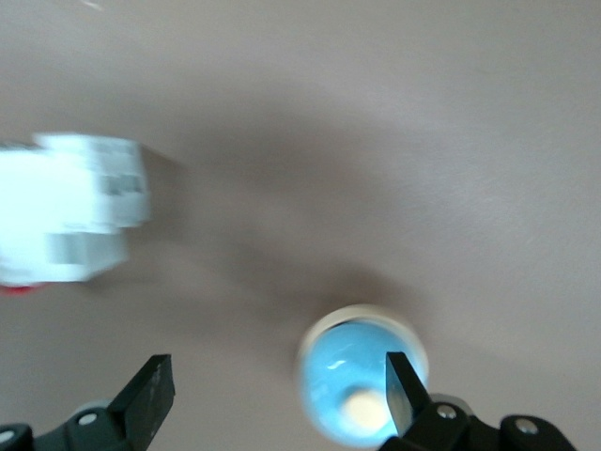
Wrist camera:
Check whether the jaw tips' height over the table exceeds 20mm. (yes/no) Yes.
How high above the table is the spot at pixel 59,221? 35mm.
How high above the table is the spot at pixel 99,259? 24mm.
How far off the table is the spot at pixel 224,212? 0mm.
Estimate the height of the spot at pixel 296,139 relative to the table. 0mm.
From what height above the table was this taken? 185mm.
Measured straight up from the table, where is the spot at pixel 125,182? 17mm.
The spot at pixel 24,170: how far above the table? 35mm.
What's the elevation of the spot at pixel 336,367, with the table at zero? 30mm.
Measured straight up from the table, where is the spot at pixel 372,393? 35mm.
